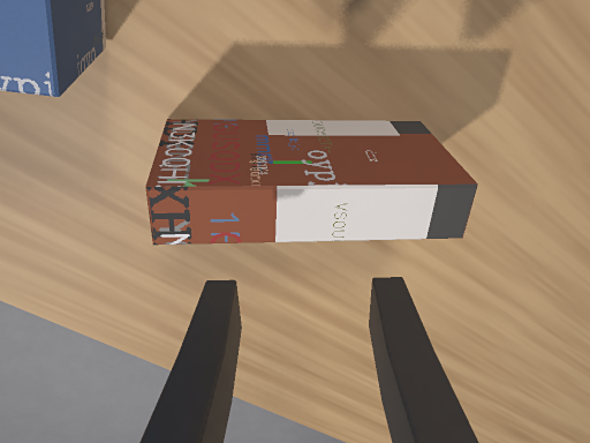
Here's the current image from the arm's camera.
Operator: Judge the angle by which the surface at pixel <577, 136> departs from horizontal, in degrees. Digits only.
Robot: 0
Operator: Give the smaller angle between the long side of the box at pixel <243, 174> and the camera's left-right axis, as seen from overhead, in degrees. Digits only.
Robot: 3
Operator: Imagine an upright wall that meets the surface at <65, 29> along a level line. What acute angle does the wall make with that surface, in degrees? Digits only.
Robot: 0
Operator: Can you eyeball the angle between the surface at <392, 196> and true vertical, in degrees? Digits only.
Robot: 90
